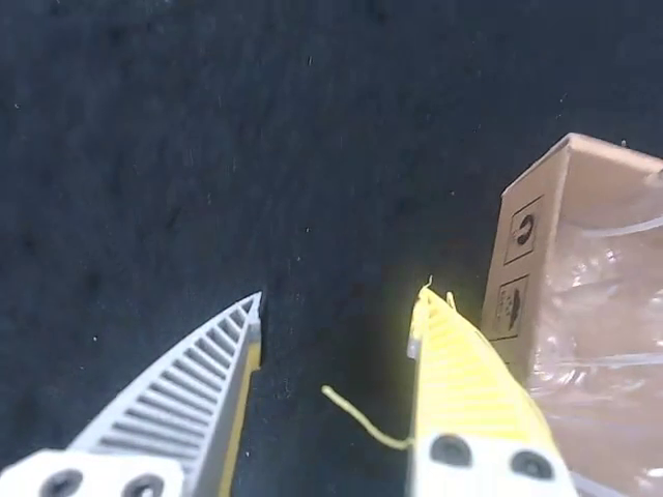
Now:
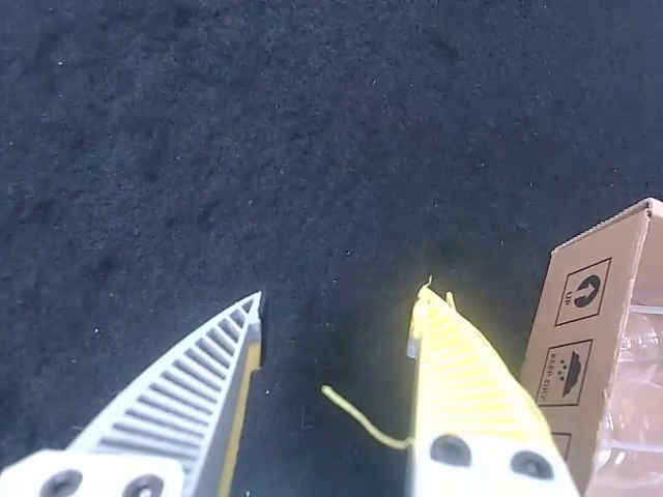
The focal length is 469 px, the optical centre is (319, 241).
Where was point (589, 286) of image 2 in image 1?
[527, 224]
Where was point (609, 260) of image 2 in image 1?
[541, 197]
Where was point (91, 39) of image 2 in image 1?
[38, 73]
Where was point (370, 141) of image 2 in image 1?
[314, 118]
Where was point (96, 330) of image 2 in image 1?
[95, 339]
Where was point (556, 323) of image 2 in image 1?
[505, 262]
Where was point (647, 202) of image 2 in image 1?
[568, 138]
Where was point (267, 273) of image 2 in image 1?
[236, 263]
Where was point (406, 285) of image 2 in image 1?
[366, 249]
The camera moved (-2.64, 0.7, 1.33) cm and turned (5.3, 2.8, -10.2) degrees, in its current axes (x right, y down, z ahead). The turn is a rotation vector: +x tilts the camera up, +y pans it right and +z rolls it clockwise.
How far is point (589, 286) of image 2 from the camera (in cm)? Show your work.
Same point in image 1: (527, 224)
Lens distortion: small
Without the rotation = (527, 224) rotated by (-5.3, -2.8, 10.2) degrees = (497, 302)
Parallax in x = 497 − 589 = -92 px
Pixels from centre = 497 − 319 = 178 px
Depth = (focal length × move right − pixels from centre × move ahead) / parallax = (469 × (-2.64) − 178 × 1.33) / (-92) = (-1238.16 − 236.74) / (-92) = -1474.9 / (-92) = 16.0 cm
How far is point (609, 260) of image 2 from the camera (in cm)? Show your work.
Same point in image 1: (541, 197)
Lens distortion: small
Without the rotation = (541, 197) rotated by (-5.3, -2.8, 10.2) degrees = (514, 278)
Parallax in x = 514 − 609 = -95 px
Pixels from centre = 514 − 319 = 195 px
Depth = (focal length × move right − pixels from centre × move ahead) / parallax = (469 × (-2.64) − 195 × 1.33) / (-95) = (-1238.16 − 259.35) / (-95) = -1497.51 / (-95) = 15.8 cm
